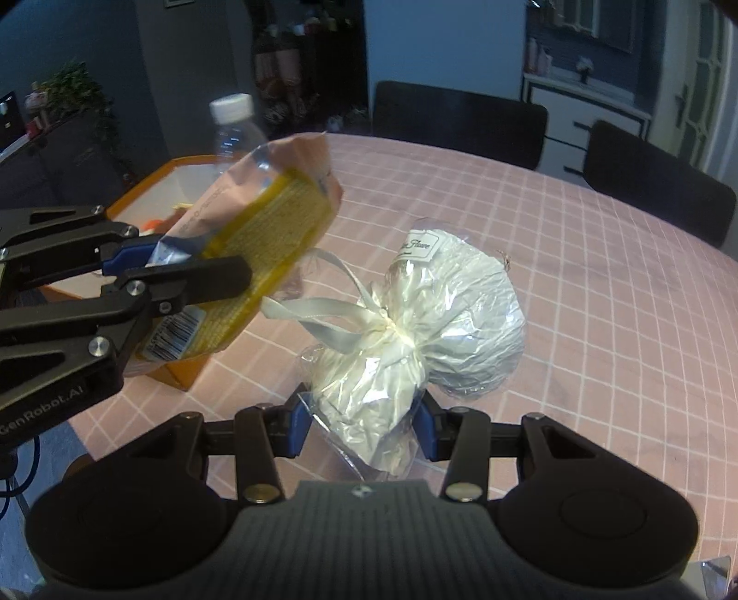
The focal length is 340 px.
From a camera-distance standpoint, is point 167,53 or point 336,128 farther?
point 336,128

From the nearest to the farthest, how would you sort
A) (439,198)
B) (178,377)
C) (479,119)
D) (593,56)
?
(178,377) < (439,198) < (479,119) < (593,56)

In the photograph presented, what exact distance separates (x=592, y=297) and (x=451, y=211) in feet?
0.794

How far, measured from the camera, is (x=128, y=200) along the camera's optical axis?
0.376 m

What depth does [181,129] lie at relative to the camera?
191.0cm

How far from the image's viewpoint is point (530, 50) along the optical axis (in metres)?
1.491

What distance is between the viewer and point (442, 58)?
149.2 centimetres

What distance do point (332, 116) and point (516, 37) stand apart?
203.7 centimetres

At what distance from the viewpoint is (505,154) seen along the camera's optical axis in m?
0.652

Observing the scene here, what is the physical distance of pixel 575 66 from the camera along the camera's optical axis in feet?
4.922

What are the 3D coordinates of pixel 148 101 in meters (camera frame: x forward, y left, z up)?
(1.578, 1.405, 1.333)

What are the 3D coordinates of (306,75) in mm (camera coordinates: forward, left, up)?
(2473, 535, 2044)

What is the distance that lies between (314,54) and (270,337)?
2982mm

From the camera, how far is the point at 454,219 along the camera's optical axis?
1.588 ft

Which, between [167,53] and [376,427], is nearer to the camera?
[376,427]

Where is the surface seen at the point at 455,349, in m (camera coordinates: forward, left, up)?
(0.120, -0.031, -0.014)

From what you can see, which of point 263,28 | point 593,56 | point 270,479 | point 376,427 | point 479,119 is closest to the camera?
point 270,479

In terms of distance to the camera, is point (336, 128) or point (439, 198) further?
point (336, 128)

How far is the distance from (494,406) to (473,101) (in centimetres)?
65.8

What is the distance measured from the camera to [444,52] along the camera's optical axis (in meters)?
1.455

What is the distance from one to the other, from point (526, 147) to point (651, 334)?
0.485 meters

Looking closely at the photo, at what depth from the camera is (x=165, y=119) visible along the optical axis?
1.764m

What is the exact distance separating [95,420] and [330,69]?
128.51 inches
